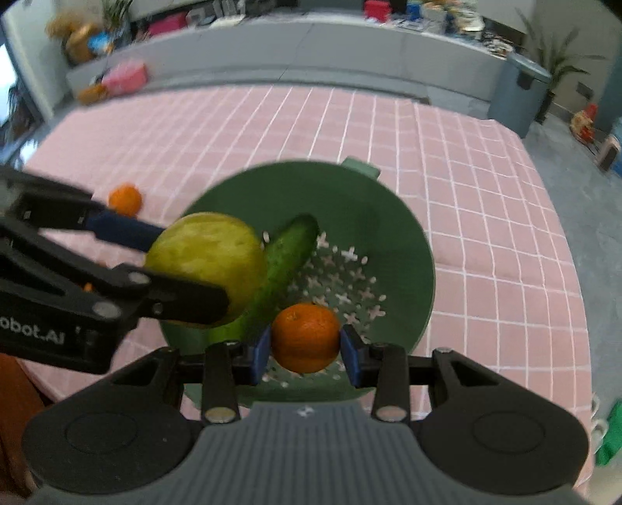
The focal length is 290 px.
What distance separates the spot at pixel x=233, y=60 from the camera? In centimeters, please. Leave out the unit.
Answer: 141.1
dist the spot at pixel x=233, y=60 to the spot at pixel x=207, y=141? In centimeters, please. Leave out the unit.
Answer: 149.5
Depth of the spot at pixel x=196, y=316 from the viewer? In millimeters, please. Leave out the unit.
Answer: 117
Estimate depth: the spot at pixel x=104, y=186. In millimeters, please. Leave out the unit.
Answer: 360
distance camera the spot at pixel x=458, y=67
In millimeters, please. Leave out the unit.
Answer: 1153
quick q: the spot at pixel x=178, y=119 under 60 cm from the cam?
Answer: yep
